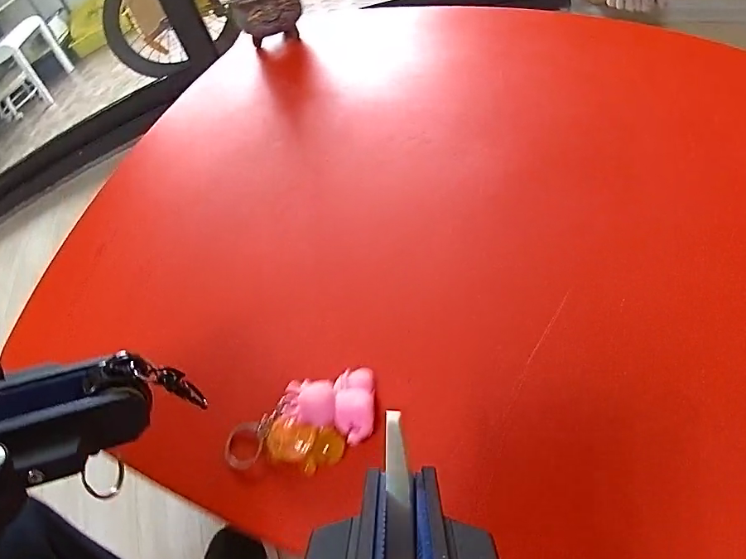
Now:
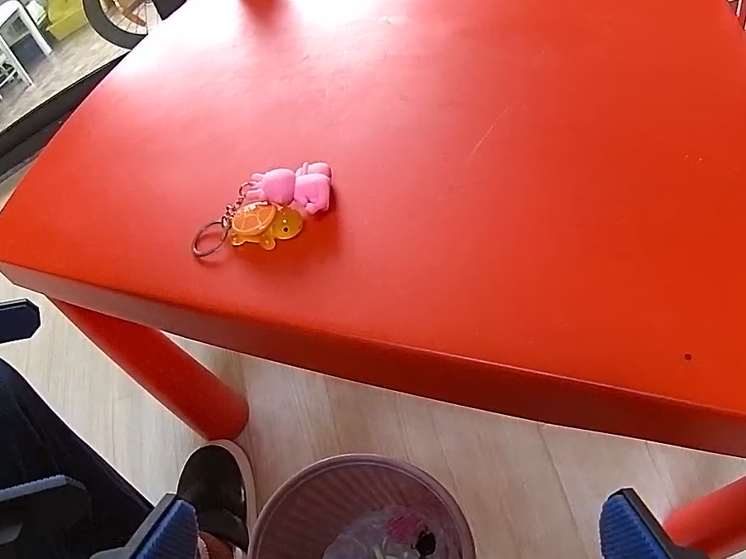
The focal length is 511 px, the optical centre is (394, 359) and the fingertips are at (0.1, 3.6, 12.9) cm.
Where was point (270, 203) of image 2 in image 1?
[310, 424]
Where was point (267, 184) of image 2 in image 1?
[305, 402]
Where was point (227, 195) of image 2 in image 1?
[260, 385]
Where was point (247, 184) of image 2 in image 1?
[284, 398]
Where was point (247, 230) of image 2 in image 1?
[287, 451]
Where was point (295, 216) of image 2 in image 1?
[337, 441]
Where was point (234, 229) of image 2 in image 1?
[273, 446]
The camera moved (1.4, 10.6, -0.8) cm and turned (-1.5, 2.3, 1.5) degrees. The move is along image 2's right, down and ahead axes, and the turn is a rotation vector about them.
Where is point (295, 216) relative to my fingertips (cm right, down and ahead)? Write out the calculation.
In image 1: (337, 441)
Lens distortion: small
Corrected for the turn = (337, 441) rotated by (1.5, -2.3, -1.5) degrees = (318, 429)
Shift in y = 429 − 216 = 213 px
Pixels from centre = 429 − 359 = 70 px
Depth = (focal length × move down − pixels from centre × move ahead) ÷ shift = (511 × 10.6 − 70 × (-0.8)) ÷ 213 = (5416.6 − (-56)) ÷ 213 = 5472.6 ÷ 213 = 25.7 cm
Right of the camera ≈ -5.2 cm
Down from the camera ≈ -7.5 cm
From the fingertips = (right, down, depth) − fingertips = (-5.2, -7.5, 25.7) − (0.1, 3.6, 12.9) = (-5.3, -11.1, 12.8) cm
Between the fingers? no
